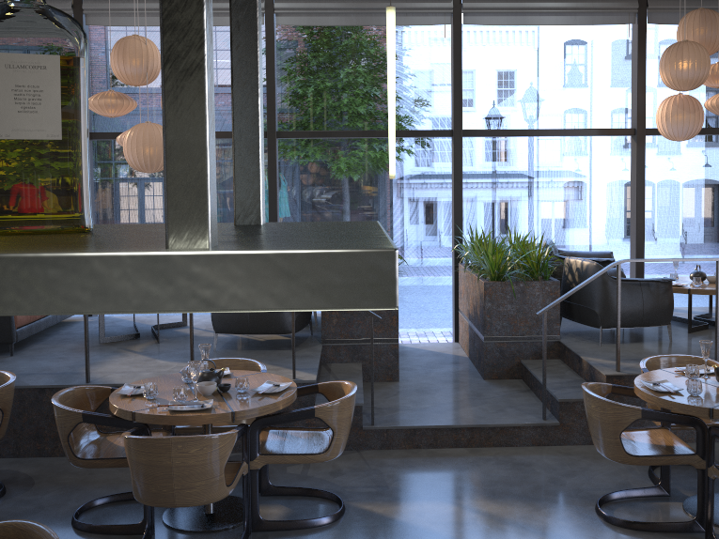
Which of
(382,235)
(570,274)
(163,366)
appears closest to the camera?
(382,235)

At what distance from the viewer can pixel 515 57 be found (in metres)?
25.9

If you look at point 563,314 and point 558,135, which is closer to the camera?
point 563,314

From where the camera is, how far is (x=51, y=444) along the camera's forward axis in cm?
624

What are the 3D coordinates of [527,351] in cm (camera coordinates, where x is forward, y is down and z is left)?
(760, 75, -154)

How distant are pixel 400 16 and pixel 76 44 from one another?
28.8ft

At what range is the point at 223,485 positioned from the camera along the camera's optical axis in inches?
169

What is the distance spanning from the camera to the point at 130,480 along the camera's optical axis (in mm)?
5734

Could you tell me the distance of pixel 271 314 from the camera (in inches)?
282

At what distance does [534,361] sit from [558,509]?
8.35 ft

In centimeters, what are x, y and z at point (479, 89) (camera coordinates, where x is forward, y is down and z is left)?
(2602, -569, -380)

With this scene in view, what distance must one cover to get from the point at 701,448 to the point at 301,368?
3.06 metres

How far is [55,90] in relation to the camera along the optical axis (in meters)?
0.73

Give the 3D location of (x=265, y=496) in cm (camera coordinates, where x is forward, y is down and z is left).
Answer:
(539, 144, 60)

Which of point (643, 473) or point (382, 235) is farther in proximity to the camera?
point (643, 473)

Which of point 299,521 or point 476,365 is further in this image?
point 476,365

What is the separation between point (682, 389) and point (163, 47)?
4762 mm

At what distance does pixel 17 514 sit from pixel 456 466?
2838 millimetres

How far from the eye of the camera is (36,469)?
236 inches

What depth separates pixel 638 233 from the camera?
9330mm

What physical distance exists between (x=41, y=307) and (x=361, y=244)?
21cm

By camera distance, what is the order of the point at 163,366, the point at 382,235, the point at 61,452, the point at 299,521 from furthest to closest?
the point at 163,366
the point at 61,452
the point at 299,521
the point at 382,235

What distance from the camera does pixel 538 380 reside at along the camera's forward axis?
6.96 meters
